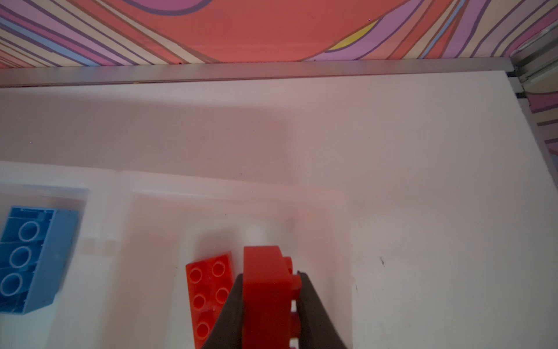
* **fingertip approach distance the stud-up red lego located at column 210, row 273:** 1.3 in
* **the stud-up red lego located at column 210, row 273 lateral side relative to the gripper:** left
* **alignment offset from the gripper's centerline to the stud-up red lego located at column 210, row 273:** 1.6 in to the left, 1.4 in down
